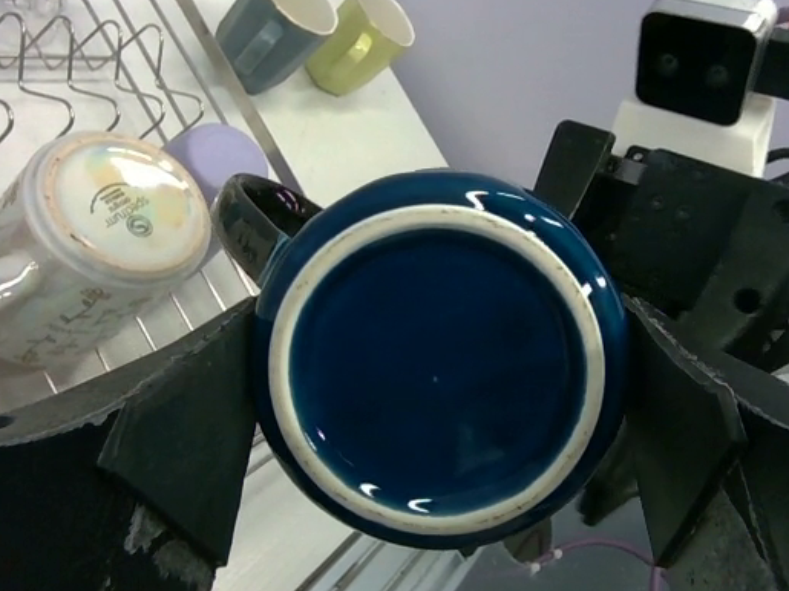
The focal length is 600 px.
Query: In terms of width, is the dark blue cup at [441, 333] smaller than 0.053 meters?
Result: nope
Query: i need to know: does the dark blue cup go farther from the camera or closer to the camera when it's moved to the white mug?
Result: farther
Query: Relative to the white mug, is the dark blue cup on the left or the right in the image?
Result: right
